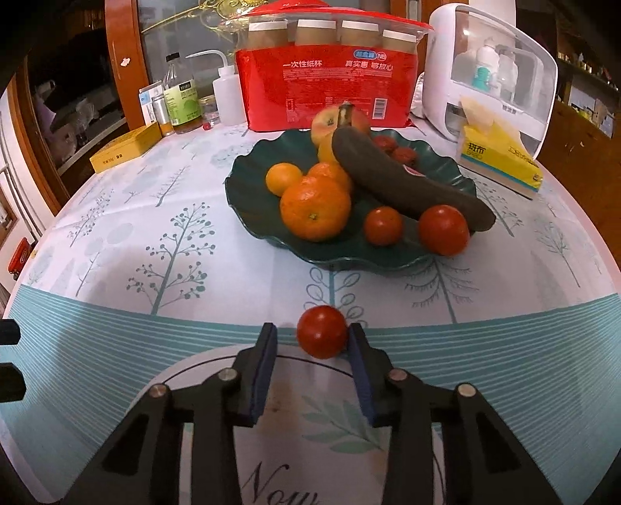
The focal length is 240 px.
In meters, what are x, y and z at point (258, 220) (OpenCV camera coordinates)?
(-0.038, -0.034, 0.167)

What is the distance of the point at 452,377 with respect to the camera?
111 millimetres

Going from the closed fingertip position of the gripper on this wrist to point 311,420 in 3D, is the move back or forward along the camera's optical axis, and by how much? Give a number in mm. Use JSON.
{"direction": "back", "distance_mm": 26}

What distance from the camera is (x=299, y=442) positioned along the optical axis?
0.096 metres

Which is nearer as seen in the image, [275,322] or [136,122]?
[275,322]

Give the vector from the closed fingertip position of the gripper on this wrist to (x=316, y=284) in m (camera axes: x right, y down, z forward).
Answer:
(0.002, -0.025, 0.026)

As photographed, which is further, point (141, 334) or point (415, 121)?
point (415, 121)

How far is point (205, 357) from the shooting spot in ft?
0.411

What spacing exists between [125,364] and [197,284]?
83 mm

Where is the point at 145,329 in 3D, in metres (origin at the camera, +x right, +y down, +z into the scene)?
(-0.118, 0.044, 0.135)

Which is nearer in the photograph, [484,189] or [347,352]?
[347,352]

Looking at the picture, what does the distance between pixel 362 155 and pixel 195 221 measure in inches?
6.26

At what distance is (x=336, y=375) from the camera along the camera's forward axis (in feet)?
0.388

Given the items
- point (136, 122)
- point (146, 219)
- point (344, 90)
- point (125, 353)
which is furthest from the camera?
point (136, 122)

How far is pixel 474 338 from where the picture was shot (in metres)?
0.123

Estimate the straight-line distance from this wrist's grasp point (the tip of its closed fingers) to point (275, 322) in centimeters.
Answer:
2.5

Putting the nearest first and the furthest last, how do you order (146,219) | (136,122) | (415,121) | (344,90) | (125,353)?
(125,353), (146,219), (344,90), (415,121), (136,122)

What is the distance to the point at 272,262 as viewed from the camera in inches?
6.65

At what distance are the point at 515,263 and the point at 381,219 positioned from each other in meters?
0.145

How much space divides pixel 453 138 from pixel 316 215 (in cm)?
36.6

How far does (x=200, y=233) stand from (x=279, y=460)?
183mm

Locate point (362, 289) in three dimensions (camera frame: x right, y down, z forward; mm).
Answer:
(33, 14, 152)

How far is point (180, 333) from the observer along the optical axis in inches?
5.29

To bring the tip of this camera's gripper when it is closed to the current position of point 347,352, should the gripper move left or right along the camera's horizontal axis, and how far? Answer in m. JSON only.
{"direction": "right", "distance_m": 0.019}

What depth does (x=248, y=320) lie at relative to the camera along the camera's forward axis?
14.1 cm

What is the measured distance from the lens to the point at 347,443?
0.311 feet
